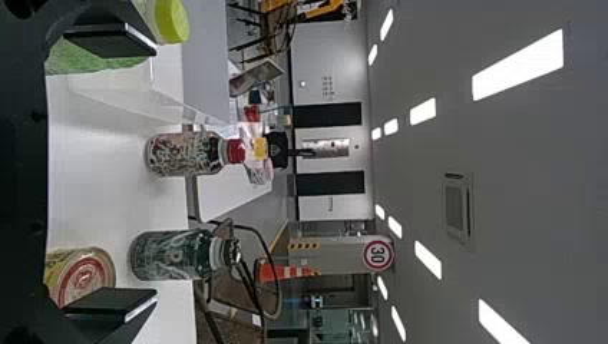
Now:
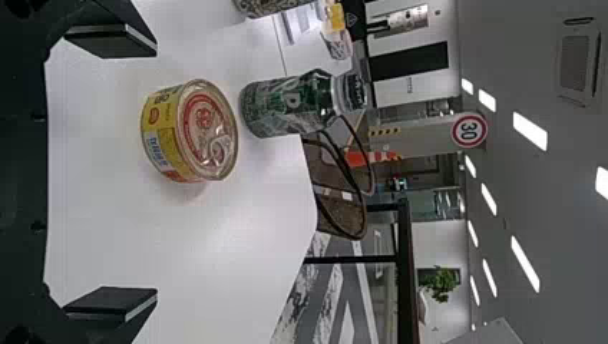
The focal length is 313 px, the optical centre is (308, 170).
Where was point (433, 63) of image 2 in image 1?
[352, 188]
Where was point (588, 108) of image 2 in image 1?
[467, 246]
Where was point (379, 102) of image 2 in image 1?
[302, 215]
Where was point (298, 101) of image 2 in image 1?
[180, 257]
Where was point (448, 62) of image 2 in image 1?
[364, 188]
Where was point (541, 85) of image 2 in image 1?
[434, 220]
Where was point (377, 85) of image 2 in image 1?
[302, 199]
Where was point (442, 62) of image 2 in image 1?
[359, 187]
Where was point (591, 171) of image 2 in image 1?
[475, 303]
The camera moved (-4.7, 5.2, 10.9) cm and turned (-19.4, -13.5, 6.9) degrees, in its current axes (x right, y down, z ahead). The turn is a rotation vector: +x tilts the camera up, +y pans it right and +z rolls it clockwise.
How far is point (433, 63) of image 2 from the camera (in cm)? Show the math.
In image 1: (352, 188)
Lens distortion: small
With the camera's turn undone = (352, 188) rotated by (19.4, 13.5, -6.9) degrees = (431, 66)
Disparity in y = 66 - 63 = 3 px, too small to triangulate
Depth by eye: about 745.0 cm
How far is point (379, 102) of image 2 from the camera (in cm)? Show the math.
In image 1: (302, 215)
Lens distortion: small
With the camera's turn undone = (302, 215) rotated by (19.4, 13.5, -6.9) degrees = (377, 103)
Disparity in x = 377 - 379 = -2 px, too small to triangulate
Depth by eye: about 807.0 cm
